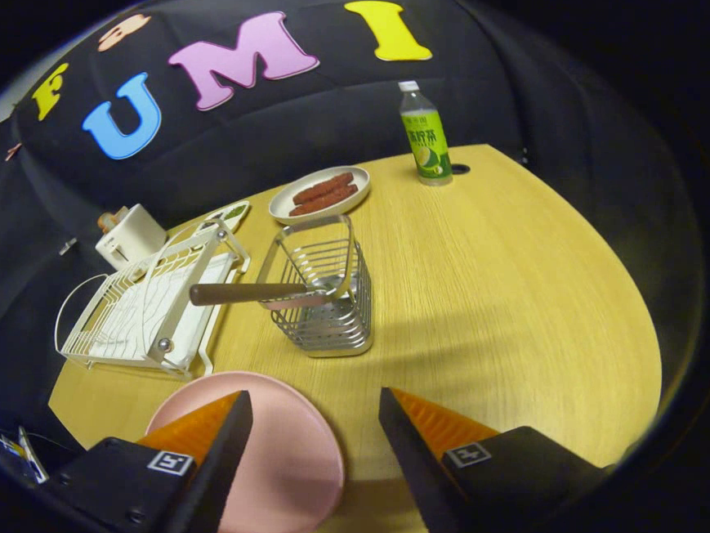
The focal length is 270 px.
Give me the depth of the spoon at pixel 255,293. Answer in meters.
About 0.168m.
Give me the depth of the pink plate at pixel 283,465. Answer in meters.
About 0.150m.
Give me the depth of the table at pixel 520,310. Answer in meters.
About 0.218m.
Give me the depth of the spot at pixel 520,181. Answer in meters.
About 0.382m.
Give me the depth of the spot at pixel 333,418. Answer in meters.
About 0.186m.
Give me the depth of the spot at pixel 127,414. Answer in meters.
About 0.215m.
